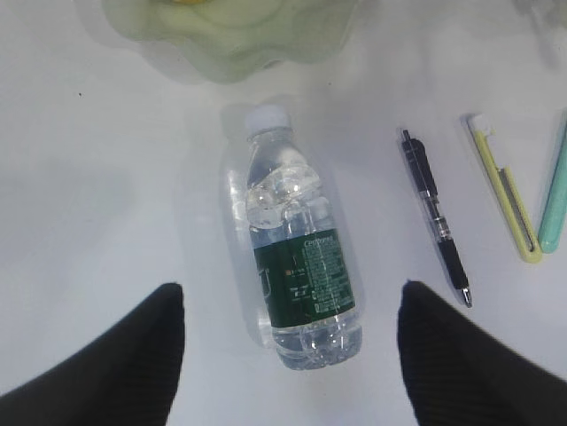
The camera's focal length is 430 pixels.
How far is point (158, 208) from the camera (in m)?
0.324
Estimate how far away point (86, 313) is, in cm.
30.7
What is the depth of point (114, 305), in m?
0.310
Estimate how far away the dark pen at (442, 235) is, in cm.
34.0
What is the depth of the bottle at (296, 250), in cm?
28.4
